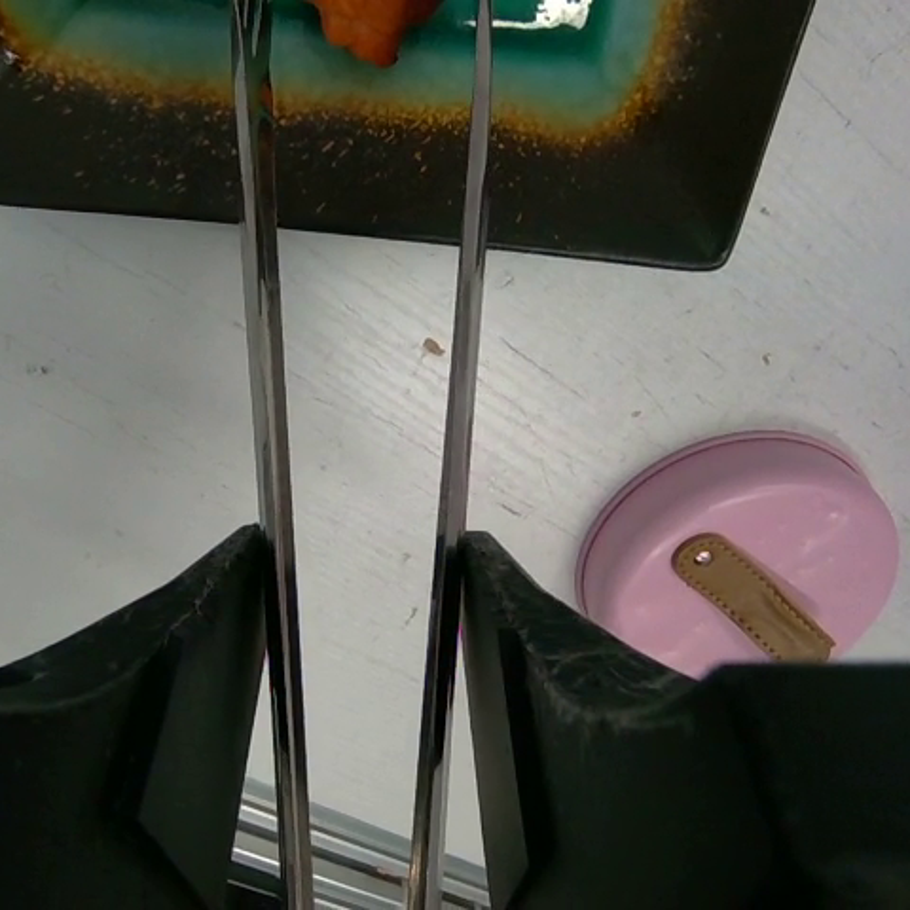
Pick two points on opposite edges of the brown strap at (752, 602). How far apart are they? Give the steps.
Actual size: about 1.9 cm
Edge pixels: (735, 623), (772, 580)
Size in the image = sqrt((772 - 735)^2 + (623 - 580)^2) = 57 px
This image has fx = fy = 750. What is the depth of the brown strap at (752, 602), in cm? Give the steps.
Distance from the camera = focal length * actual size / size in the image = 750 * 1.9 / 57 = 25.0 cm
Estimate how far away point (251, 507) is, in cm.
25.5
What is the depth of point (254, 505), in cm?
25.4
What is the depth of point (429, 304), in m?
0.221
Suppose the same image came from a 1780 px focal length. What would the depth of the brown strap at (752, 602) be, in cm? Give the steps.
Distance from the camera = focal length * actual size / size in the image = 1780 * 1.9 / 57 = 59.3 cm
